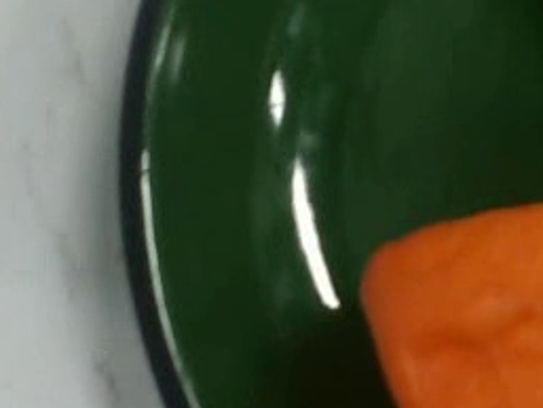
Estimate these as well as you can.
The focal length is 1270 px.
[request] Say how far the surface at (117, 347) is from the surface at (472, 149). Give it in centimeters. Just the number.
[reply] 7.7
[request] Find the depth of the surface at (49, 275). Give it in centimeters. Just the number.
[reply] 24.9
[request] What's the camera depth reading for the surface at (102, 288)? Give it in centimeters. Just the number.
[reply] 24.7
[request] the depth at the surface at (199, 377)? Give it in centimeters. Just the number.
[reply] 22.2
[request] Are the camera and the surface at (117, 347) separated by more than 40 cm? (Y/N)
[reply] N
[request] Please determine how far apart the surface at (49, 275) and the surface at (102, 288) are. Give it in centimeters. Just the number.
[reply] 1.1
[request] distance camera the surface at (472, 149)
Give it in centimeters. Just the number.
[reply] 23.5
